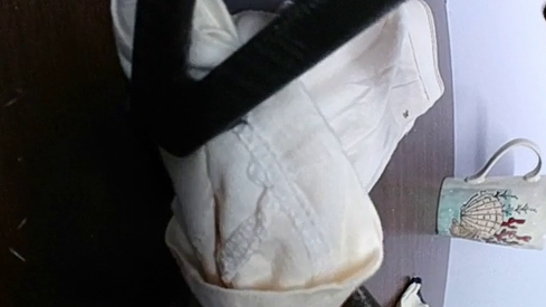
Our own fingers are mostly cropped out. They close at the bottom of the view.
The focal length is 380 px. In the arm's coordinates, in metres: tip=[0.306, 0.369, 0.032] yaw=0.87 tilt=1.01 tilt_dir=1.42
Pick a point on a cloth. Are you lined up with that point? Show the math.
Cloth: pixel (274, 232)
Where the gripper would land if it went straight down: (212, 285)
Offset right in the picture ≈ -0.019 m (measured parallel to the ground, though from here the point appears right of the landing spot)
Offset up in the picture ≈ 0.029 m
Picture right, in the arm's axes = (cos(yaw), sin(yaw)) = (cos(0.87), sin(0.87)) = (0.645, 0.764)
Picture up, in the arm's axes = (-sin(yaw), cos(yaw)) = (-0.764, 0.645)
Move = offset right × picture right + offset up × picture up = -0.019 × (0.645, 0.764) + 0.029 × (-0.764, 0.645) = (-0.034, 0.004) m
Goal = tip + move = (0.306, 0.369) + (-0.034, 0.004) = (0.272, 0.373) m
Distance to move = √((-0.034)² + 0.004²) = 0.034 m
Lined up (within 0.02 m)? 0.034 ≥ 0.02, so no
